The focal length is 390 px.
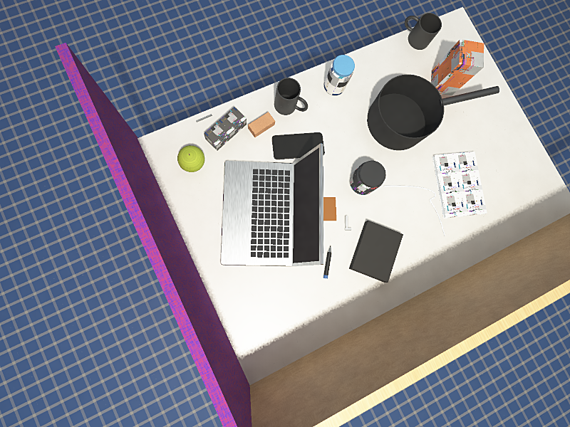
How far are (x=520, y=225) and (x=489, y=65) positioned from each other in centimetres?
55.0

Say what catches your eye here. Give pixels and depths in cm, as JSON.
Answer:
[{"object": "jar", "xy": [339, 75], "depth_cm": 112.3}, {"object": "box", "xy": [225, 128], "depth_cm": 113.9}]

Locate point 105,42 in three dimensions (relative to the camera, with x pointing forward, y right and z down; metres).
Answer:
(1.912, -0.882, -0.840)

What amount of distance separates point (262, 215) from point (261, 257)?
123 millimetres

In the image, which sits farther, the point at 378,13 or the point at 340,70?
the point at 378,13

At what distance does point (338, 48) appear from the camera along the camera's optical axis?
203.7cm

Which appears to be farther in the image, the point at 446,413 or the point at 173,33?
the point at 173,33

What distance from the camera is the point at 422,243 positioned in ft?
3.92

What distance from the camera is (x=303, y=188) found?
109.2 centimetres

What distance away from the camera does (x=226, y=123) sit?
1.14 meters

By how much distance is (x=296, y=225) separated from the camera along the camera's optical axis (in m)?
1.12

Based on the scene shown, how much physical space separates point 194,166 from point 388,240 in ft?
1.97

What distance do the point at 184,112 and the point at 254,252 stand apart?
1.06 m

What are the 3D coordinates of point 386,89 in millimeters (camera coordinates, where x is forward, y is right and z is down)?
(1209, 315, -385)

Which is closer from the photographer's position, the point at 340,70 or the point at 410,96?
the point at 340,70

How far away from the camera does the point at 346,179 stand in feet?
3.95

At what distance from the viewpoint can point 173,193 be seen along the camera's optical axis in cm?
114.2

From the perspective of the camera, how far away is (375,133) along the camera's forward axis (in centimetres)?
120.9
